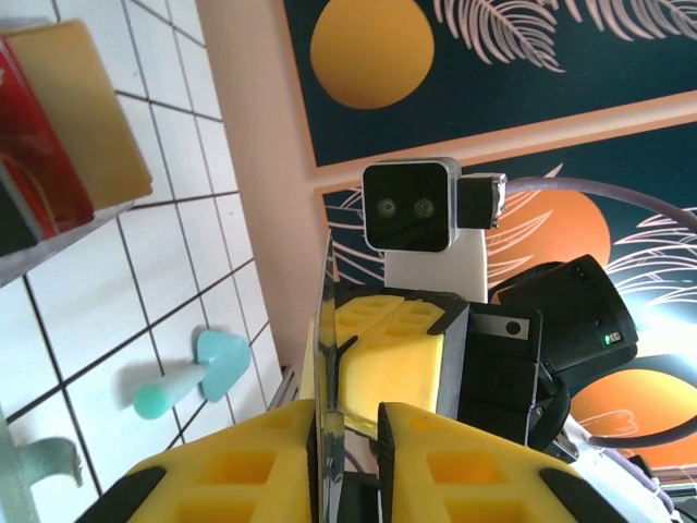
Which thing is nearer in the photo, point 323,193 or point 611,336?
point 611,336

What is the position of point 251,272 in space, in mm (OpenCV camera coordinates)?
(-139, 13, 627)

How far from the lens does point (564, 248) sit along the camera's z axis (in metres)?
0.66

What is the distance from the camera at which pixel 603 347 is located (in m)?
0.24

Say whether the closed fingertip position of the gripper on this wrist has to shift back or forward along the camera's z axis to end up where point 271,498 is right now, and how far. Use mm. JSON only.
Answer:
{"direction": "back", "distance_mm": 37}

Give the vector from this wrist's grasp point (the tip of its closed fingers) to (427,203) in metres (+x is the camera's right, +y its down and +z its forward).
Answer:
(0.034, -0.061, 0.096)

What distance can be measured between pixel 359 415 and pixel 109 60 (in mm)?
387

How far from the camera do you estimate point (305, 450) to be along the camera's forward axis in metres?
0.07

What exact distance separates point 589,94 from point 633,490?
20.34 inches

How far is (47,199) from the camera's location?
0.21 metres

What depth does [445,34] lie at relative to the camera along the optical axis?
622mm

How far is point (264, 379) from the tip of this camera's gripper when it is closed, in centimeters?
54.2

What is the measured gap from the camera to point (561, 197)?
64.5 centimetres

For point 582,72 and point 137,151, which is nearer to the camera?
point 137,151

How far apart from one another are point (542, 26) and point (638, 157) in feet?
0.77

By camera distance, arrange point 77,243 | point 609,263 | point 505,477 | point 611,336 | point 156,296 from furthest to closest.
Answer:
1. point 609,263
2. point 156,296
3. point 77,243
4. point 611,336
5. point 505,477

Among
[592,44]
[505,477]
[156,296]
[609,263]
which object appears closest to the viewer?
[505,477]

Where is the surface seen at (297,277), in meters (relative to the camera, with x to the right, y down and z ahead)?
(-0.080, 0.022, 0.709)

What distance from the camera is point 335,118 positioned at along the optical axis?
65.7 cm

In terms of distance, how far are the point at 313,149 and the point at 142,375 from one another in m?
0.43

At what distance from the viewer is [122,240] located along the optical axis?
34.6 cm

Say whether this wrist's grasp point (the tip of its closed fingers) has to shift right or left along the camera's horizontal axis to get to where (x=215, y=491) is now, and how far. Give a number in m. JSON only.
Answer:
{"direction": "left", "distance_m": 0.019}

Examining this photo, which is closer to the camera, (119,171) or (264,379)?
(119,171)

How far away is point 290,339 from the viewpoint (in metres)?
0.73

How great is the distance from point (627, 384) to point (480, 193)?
685 mm

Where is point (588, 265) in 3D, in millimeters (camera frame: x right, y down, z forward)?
(141, 1, 250)
